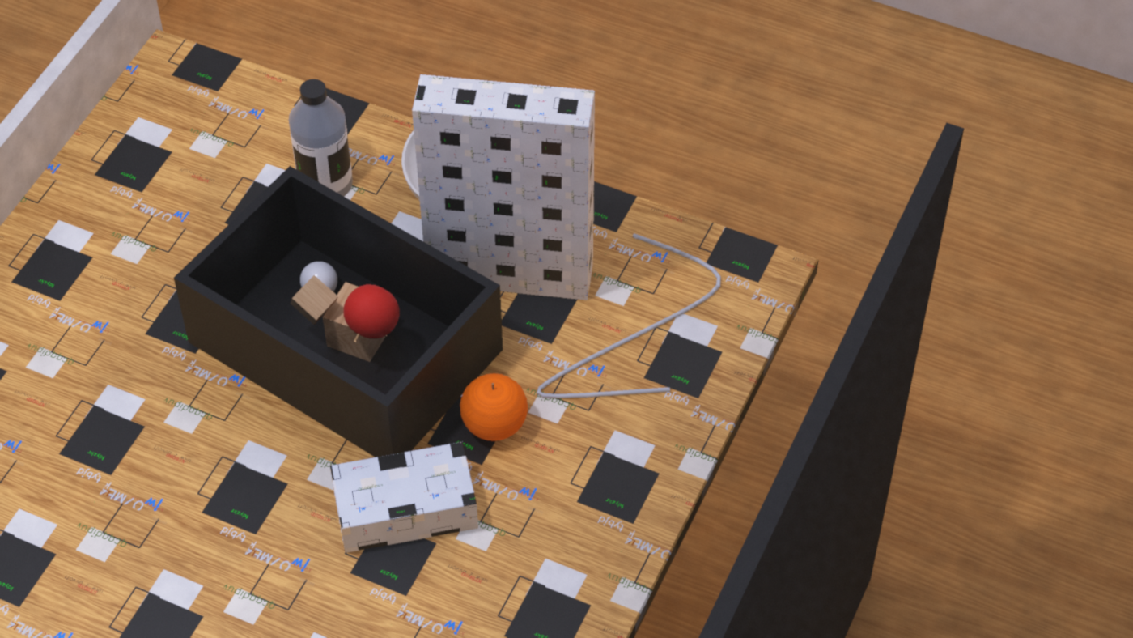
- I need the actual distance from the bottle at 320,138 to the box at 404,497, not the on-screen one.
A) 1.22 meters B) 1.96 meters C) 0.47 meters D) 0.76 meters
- C
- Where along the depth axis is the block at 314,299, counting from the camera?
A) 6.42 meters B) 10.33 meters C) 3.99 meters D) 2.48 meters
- D
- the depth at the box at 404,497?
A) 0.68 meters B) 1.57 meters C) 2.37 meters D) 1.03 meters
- C
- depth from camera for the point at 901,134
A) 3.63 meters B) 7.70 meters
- A
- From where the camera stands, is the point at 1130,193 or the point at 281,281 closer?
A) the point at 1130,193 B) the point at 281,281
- B
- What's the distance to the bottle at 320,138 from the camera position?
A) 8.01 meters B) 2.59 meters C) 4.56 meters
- B
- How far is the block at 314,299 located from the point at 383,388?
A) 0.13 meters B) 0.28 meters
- A
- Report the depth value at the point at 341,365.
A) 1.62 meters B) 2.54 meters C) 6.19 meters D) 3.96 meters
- B
